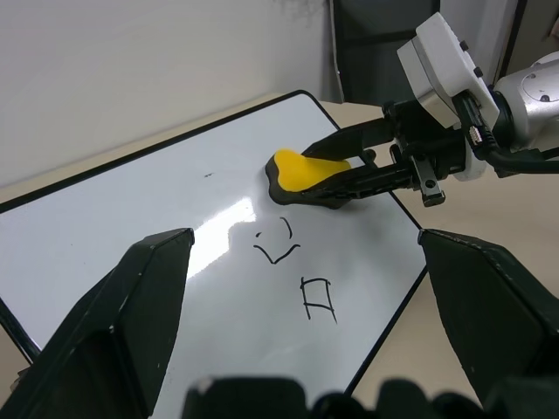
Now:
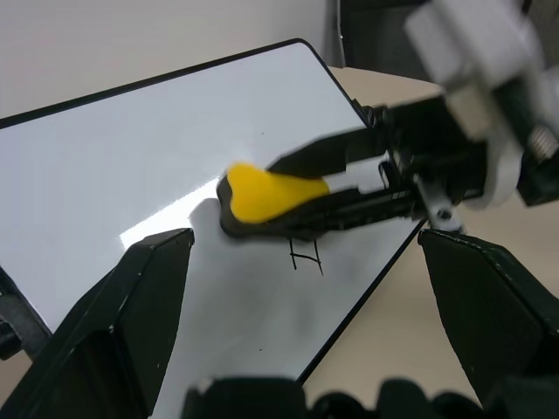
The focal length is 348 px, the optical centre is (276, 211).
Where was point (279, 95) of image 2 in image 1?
[286, 145]
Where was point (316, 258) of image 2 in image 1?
[332, 304]
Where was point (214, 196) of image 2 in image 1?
[231, 251]
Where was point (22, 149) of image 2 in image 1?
[52, 221]
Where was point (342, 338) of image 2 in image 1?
[364, 383]
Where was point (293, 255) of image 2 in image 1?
[309, 303]
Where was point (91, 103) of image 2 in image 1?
[113, 171]
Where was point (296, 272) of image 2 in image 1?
[314, 320]
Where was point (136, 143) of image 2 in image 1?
[156, 205]
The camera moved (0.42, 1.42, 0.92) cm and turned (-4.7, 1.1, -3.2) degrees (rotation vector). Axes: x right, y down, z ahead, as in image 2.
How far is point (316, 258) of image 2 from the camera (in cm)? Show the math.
Same point in image 1: (332, 304)
Lens distortion: small
Without the rotation = (332, 304) rotated by (4.7, -1.1, 3.2) degrees = (320, 277)
Disparity in y = 277 - 258 = 19 px
Pixels from centre = 277 - 211 = 66 px
Depth = (focal length * move down - pixels from centre * move ahead) / disparity = (348 * 1.42 - 66 * 0.92) / 19 = (494.16 - 60.72) / 19 = 433.44 / 19 = 22.8 cm
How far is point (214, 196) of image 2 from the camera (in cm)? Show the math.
Same point in image 1: (231, 251)
Lens distortion: small
Without the rotation = (231, 251) rotated by (4.7, -1.1, 3.2) degrees = (223, 220)
Disparity in y = 220 - 196 = 24 px
Pixels from centre = 220 - 211 = 9 px
Depth = (focal length * move down - pixels from centre * move ahead) / disparity = (348 * 1.42 - 9 * 0.92) / 24 = (494.16 - 8.28) / 24 = 485.88 / 24 = 20.2 cm
